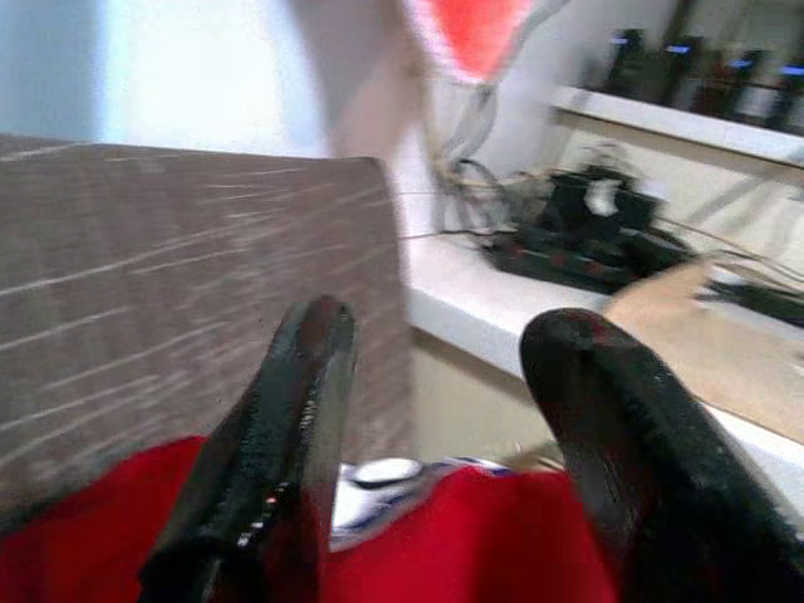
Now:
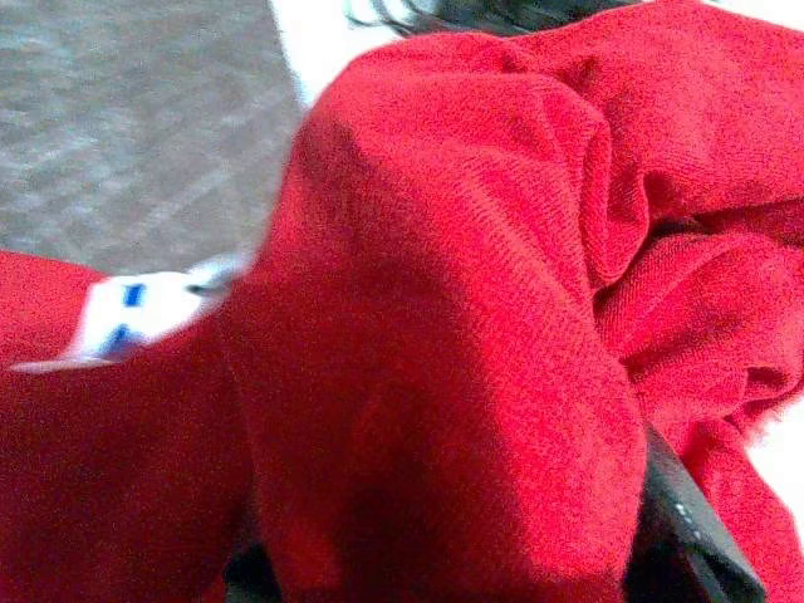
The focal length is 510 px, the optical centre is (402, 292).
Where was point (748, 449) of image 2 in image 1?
out of view
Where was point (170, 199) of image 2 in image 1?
hidden
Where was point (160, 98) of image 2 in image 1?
hidden
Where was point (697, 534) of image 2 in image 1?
out of view
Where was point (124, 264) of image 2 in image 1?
hidden
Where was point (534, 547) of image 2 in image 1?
out of view
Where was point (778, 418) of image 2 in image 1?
out of view
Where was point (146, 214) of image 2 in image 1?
hidden
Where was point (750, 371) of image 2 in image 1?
out of view
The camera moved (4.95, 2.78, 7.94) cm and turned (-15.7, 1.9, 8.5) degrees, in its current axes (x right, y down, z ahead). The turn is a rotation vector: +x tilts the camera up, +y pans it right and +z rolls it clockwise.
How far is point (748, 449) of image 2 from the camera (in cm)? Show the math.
Same point in image 1: out of view, so can't triangulate
Depth ≈ 10.1 cm
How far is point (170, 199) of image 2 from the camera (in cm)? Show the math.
Same point in image 1: hidden, so can't triangulate
Depth ≈ 27.5 cm
